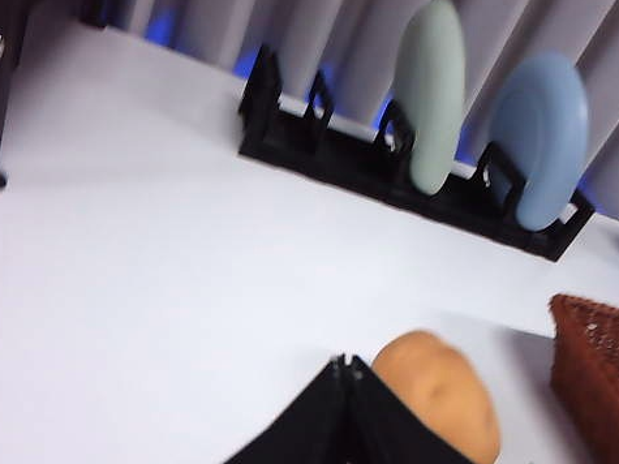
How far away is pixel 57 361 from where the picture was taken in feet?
1.008

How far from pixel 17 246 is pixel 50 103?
200mm

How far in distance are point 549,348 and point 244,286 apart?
289 millimetres

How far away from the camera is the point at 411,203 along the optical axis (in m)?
0.631

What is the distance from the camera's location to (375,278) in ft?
1.638

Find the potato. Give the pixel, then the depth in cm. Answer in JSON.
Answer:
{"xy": [441, 392], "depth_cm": 31.0}

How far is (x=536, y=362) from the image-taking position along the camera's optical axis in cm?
49.1

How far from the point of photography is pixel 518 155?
2.168 feet

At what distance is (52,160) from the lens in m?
0.451

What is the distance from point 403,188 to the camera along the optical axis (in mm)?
626

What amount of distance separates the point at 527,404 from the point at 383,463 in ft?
1.302

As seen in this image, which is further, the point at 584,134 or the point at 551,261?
the point at 551,261

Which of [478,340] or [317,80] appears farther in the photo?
[317,80]

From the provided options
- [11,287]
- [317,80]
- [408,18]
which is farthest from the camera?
[408,18]

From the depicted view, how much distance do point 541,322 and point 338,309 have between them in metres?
0.235

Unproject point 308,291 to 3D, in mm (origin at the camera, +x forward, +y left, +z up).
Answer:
(444, 1, -45)

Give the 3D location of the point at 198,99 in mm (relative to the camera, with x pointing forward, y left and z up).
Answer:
(656, 119, 143)

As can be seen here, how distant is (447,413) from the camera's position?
30.4cm
